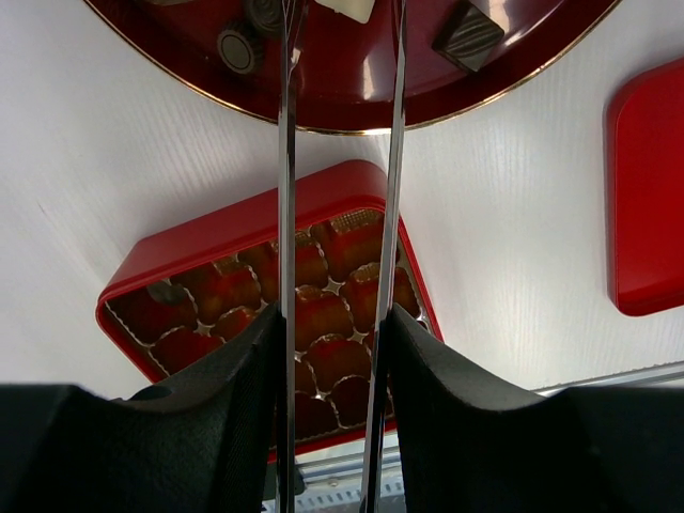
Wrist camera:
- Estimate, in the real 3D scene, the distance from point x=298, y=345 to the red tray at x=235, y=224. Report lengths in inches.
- Straight line: 3.5 in.
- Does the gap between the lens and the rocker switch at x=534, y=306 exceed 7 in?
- I don't see any rocker switch in this image.
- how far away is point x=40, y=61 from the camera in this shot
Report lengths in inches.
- It's about 8.5 in away.
